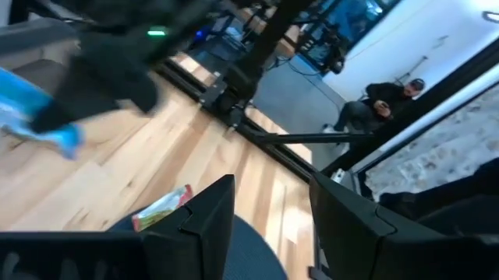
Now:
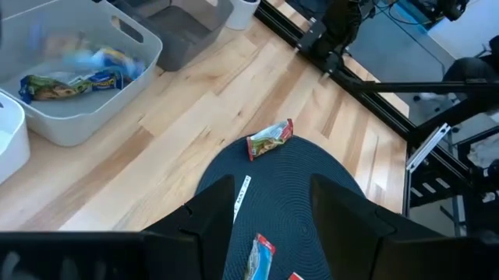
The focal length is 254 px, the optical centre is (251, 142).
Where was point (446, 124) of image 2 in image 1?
[340, 170]
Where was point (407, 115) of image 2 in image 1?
[310, 161]
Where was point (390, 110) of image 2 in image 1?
[295, 158]
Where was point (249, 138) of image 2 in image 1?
[136, 217]
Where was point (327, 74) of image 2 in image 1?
[232, 128]
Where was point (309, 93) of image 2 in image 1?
[214, 150]
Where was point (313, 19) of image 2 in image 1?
[216, 74]
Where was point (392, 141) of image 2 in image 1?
[299, 188]
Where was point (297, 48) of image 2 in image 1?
[200, 103]
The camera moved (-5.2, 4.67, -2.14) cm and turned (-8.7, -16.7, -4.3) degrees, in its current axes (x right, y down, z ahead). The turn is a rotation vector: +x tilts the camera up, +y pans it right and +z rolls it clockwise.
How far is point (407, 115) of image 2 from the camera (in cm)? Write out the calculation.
In image 1: (310, 161)
Lens distortion: small
With the camera's turn undone = (310, 161) rotated by (8.7, 16.7, 4.3) degrees = (396, 130)
Parallax in y = 130 - 115 = 15 px
Pixels from centre = 130 - 142 = -12 px
Depth = (focal length * move down - pixels from centre * move ahead) / parallax = (254 * 4.67 - (-12) * (-2.14)) / 15 = (1186.18 - 25.68) / 15 = 1160.5 / 15 = 77.4 cm
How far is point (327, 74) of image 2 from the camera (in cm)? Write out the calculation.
In image 1: (232, 128)
Lens distortion: small
With the camera's turn undone = (232, 128) rotated by (8.7, 16.7, 4.3) degrees = (310, 89)
Parallax in x = 310 - 327 = -17 px
Pixels from centre = 310 - 251 = 59 px
Depth = (focal length * move right - pixels from centre * move ahead) / parallax = (254 * (-5.2) - 59 * (-2.14)) / (-17) = (-1320.8 - (-126.26)) / (-17) = -1194.54 / (-17) = 70.3 cm
